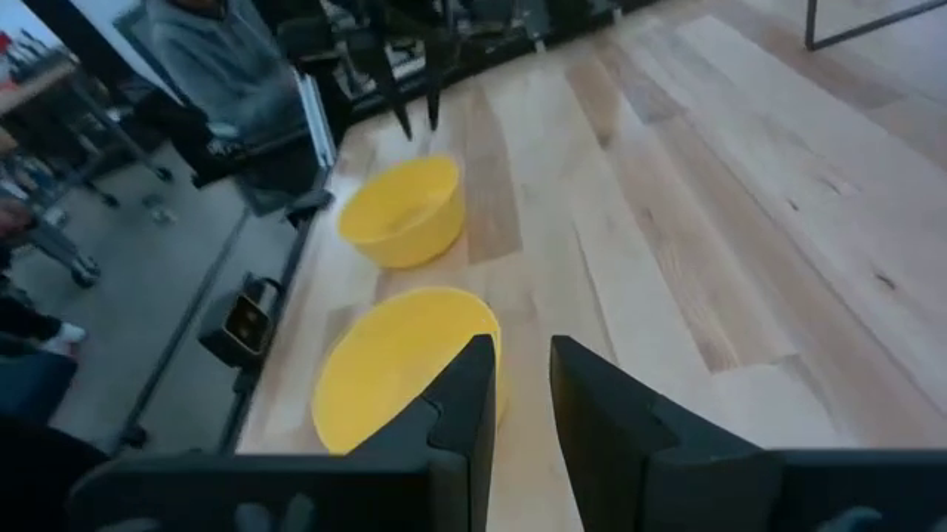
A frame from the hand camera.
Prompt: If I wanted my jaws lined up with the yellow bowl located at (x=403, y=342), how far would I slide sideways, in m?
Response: left 0.060

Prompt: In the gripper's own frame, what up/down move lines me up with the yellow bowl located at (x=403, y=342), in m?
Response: down 0.107

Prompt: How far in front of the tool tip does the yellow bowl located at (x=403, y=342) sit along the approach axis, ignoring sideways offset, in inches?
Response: 7.7

